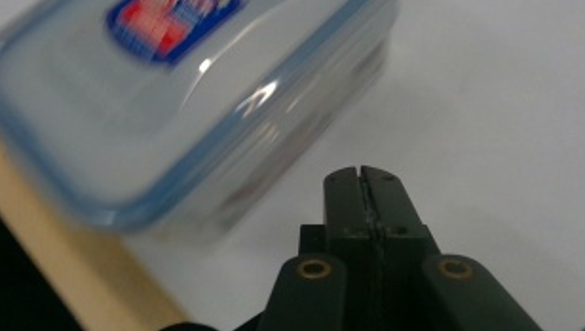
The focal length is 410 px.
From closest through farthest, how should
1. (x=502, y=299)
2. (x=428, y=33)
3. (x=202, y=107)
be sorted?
1. (x=502, y=299)
2. (x=202, y=107)
3. (x=428, y=33)

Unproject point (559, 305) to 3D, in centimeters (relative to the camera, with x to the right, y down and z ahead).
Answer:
(8.0, 4.2, 11.6)

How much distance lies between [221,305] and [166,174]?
0.185ft

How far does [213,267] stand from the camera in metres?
0.146

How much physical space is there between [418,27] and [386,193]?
10.5 cm

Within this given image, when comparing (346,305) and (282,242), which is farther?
(282,242)

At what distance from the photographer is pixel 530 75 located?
0.152 meters

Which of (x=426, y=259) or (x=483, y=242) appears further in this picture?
(x=483, y=242)

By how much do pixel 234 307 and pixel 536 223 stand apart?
10.3 centimetres

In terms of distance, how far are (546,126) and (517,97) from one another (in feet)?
0.049

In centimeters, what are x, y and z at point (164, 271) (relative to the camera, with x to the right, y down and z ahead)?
(-4.5, 3.8, 14.9)

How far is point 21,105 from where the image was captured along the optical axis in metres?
0.124

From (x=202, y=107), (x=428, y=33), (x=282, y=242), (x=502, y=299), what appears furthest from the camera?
(x=428, y=33)

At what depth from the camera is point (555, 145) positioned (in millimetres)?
137

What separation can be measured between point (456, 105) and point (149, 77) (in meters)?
0.107

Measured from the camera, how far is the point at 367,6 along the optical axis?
11.7 cm

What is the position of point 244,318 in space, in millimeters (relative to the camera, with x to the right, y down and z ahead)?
(-16, 50, 135)

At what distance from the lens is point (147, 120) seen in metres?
0.114

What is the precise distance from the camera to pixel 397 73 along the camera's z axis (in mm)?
165

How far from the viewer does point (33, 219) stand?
0.186 metres

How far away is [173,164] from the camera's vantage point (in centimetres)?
10.8

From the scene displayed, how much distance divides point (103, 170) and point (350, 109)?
0.091 meters

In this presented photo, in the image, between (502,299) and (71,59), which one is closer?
(502,299)
